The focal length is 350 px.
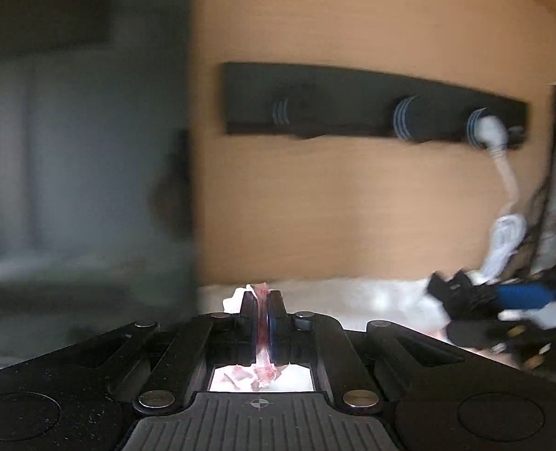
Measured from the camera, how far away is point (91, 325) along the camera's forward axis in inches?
10.77

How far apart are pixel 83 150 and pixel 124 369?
227mm

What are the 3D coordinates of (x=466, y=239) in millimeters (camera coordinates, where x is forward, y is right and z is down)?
(507, 312, 24)

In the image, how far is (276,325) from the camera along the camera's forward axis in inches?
4.09

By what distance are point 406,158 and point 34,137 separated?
431 millimetres

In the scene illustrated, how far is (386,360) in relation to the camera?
0.261ft

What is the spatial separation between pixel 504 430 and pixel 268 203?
382 mm

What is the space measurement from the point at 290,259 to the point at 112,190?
0.845ft

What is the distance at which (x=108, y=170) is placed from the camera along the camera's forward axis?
0.809ft

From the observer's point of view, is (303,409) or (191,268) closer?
(303,409)

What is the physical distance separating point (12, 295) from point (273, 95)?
346mm

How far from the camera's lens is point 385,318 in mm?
458

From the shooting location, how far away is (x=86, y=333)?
275mm

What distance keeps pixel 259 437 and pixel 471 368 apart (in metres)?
0.051

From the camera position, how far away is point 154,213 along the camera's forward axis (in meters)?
0.262

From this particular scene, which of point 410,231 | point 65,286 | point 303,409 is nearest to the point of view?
point 303,409

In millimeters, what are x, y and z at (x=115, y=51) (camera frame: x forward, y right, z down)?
(224, -127, -137)

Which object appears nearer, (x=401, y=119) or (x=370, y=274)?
(x=401, y=119)

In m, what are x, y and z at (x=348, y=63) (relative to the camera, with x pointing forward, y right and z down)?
(0.382, 0.088, -0.197)

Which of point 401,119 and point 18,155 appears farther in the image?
point 401,119

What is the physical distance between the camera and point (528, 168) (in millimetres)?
489

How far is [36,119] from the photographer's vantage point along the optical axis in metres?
0.221

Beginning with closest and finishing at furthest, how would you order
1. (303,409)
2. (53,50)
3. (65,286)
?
(303,409)
(53,50)
(65,286)
